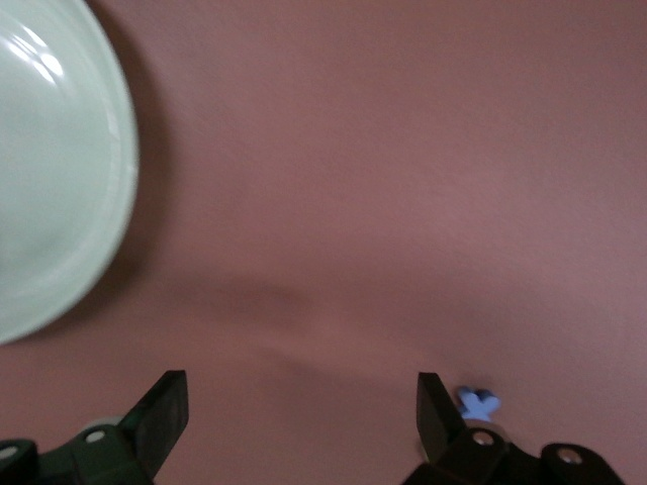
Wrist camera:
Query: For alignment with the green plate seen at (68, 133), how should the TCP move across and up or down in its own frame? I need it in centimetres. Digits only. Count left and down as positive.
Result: (11.7, -11.5)
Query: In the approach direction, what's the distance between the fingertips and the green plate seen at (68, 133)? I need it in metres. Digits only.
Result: 0.037
